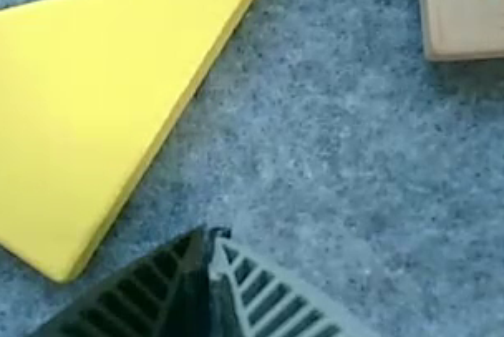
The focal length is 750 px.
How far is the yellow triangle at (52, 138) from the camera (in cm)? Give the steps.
True size ≈ 4.5 cm
Edge pixels: (18, 5), (84, 264)
Apparent size = √((84 − 18)² + (264 − 5)²) = 267 px
Depth = focal length × true size ÷ apparent size = 750 × 4.5 ÷ 267 = 12.6 cm
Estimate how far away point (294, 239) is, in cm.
12.7
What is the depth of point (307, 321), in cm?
9.8
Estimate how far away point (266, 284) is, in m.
0.108
